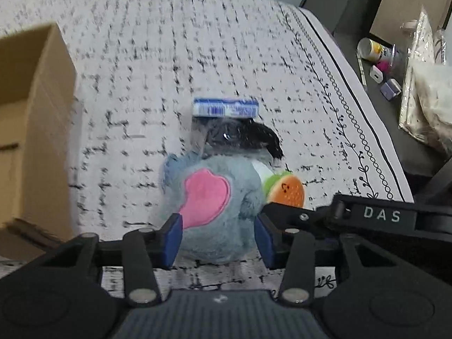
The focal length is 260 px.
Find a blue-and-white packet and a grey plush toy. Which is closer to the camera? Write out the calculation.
Blue-and-white packet: at (225, 107), depth: about 27.7 cm
Grey plush toy: at (213, 175), depth: about 19.2 cm
Comparison: 19.2 < 27.7
Closer to the camera: grey plush toy
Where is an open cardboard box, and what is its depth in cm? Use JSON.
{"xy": [51, 91], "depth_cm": 17.7}
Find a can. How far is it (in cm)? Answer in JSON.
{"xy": [374, 51], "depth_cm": 58.1}
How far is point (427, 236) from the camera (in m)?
0.09
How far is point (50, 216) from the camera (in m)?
0.14
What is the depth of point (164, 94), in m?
0.32
